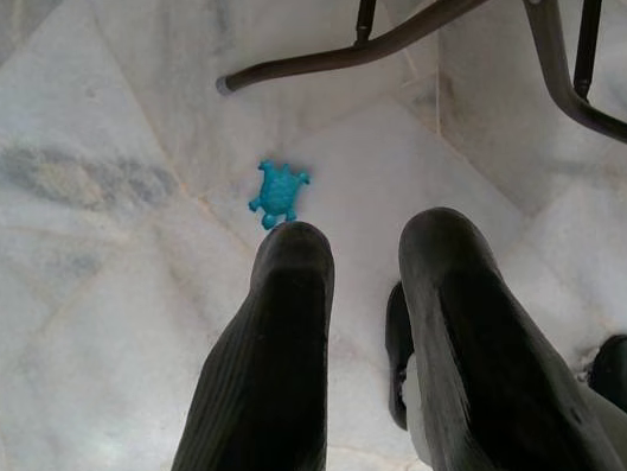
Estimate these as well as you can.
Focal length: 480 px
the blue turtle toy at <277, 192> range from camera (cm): 66.2
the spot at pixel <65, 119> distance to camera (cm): 70.3
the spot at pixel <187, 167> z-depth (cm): 67.8
